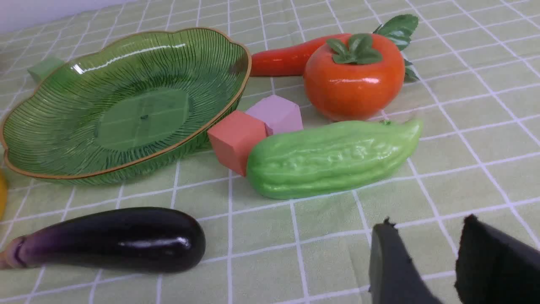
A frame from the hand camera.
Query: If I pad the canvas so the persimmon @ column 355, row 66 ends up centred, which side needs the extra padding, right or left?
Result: right
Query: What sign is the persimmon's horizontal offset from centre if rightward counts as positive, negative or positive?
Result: positive
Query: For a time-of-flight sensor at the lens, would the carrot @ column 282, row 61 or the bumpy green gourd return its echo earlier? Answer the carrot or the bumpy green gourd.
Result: the bumpy green gourd
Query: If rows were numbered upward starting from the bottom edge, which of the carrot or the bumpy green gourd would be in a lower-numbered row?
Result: the bumpy green gourd
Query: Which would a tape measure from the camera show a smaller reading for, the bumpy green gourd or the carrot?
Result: the bumpy green gourd
